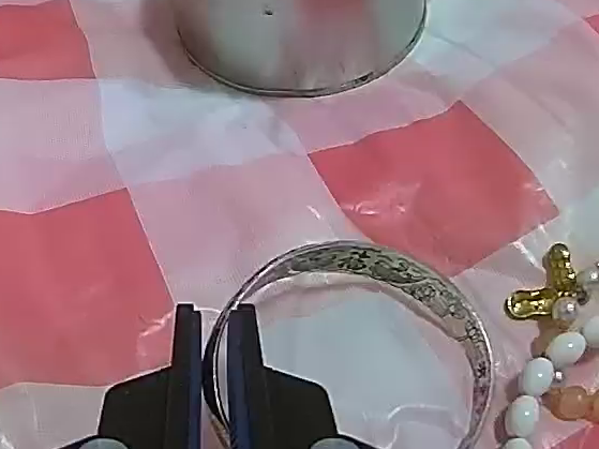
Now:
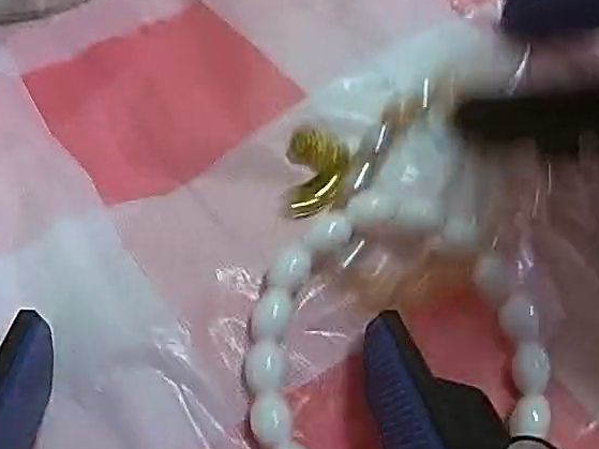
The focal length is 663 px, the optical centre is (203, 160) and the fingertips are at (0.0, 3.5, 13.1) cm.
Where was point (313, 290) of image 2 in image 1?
[558, 391]
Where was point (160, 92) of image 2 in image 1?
[437, 189]
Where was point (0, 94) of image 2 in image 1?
[293, 171]
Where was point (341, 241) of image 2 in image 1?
[586, 343]
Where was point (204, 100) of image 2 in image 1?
[476, 201]
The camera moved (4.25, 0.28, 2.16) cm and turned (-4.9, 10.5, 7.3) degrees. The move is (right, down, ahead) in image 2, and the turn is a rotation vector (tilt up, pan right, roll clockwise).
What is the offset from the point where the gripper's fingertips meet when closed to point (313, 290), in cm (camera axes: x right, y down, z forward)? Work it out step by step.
Same point in image 1: (558, 391)
Lens distortion: too large to triangulate
Depth ≈ 12.7 cm
Right of the camera = (x - centre x) * depth / focal length = (313 - 203) * 12.7 / 663 = 2.1 cm
Down from the camera = (y - centre y) * depth / focal length = (290 - 160) * 12.7 / 663 = 2.5 cm
Offset = (right, down, depth) - fingertips = (2.1, 2.5, 12.7) - (0.0, 3.5, 13.1) = (2.1, -1.0, -0.4) cm
Between the fingers? maybe
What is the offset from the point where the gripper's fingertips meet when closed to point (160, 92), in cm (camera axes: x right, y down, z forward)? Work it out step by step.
Same point in image 1: (437, 189)
Lens distortion: too large to triangulate
Depth ≈ 16.7 cm
Right of the camera = (x - centre x) * depth / focal length = (160 - 203) * 16.7 / 663 = -1.1 cm
Down from the camera = (y - centre y) * depth / focal length = (92 - 160) * 16.7 / 663 = -1.7 cm
Offset = (right, down, depth) - fingertips = (-1.1, -1.7, 16.7) - (0.0, 3.5, 13.1) = (-1.1, -5.2, 3.6) cm
Between the fingers? no
